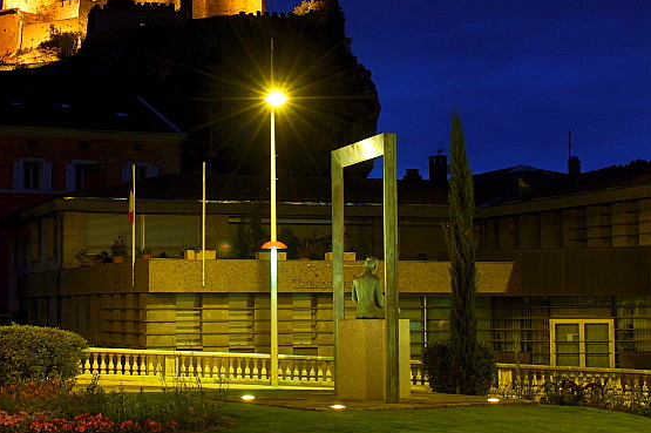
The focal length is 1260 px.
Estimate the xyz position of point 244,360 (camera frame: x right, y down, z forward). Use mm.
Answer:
(-2019, 3590, 31592)

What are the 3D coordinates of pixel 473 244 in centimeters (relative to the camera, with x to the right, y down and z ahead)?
(285, 54, 2476)

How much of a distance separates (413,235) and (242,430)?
121ft

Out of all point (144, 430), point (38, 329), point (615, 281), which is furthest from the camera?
point (615, 281)

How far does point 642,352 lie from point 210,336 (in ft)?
47.2

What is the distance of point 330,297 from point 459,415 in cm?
2571

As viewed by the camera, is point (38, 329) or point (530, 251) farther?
point (530, 251)

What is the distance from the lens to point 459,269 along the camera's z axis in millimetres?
24681

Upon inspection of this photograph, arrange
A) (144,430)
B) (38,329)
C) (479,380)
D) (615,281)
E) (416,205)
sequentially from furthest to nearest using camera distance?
(416,205) → (615,281) → (479,380) → (38,329) → (144,430)

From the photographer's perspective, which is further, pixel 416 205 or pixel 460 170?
pixel 416 205

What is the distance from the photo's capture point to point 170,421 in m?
15.4

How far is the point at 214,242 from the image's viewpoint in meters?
49.0

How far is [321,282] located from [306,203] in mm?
7202

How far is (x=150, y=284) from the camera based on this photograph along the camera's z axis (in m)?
40.2

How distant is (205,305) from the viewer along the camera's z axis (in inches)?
1651

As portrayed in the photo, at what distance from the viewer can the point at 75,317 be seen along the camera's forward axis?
49088 mm

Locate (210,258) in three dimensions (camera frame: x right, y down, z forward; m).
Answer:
(-3.78, 1.39, 41.53)

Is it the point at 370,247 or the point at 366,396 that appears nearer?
the point at 366,396

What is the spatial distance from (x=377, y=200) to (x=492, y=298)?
690 centimetres

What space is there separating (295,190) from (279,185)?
673 millimetres

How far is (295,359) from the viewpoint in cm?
3118

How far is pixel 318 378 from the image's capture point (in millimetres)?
30704

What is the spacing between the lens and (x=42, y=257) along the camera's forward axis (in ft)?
175
